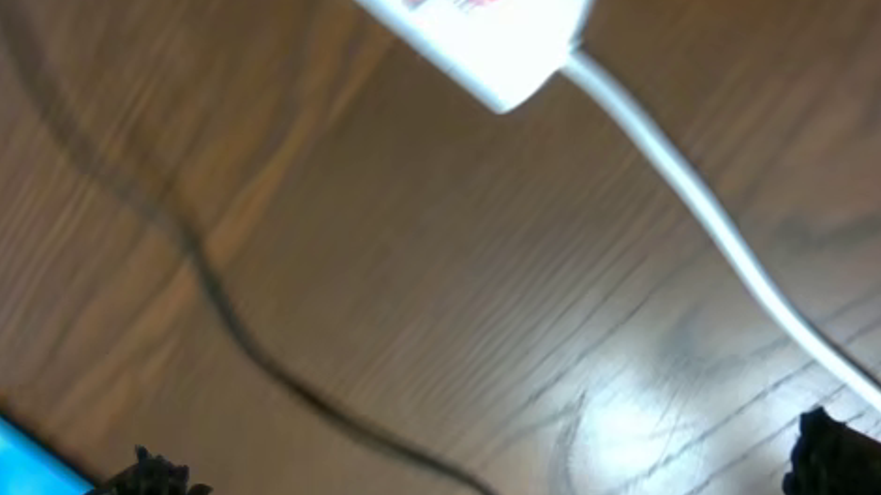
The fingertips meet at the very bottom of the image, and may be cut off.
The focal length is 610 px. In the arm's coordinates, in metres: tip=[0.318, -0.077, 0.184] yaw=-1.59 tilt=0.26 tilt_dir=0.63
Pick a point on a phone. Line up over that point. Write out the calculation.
Phone: at (0, 477)
Going straight down, the gripper lands at: (533, 254)
Gap right in the picture ≈ -0.312 m
Gap up in the picture ≈ -0.146 m
Picture right, in the arm's axes = (cos(yaw), sin(yaw)) = (cos(-1.59), sin(-1.59)) = (-0.019, -1.000)
Picture up, in the arm's axes = (-sin(yaw), cos(yaw)) = (1.000, -0.019)
Move = gap right * picture right + gap up * picture up = -0.312 * (-0.019, -1.000) + (-0.146) * (1.000, -0.019) = (-0.140, 0.315) m
Goal = tip + move = (0.318, -0.077) + (-0.140, 0.315) = (0.178, 0.238) m
Length of the move = sqrt((-0.140)^2 + 0.315^2) = 0.345 m
Lined up to begin with (within 0.02 m)? 0.345 >= 0.02, so no
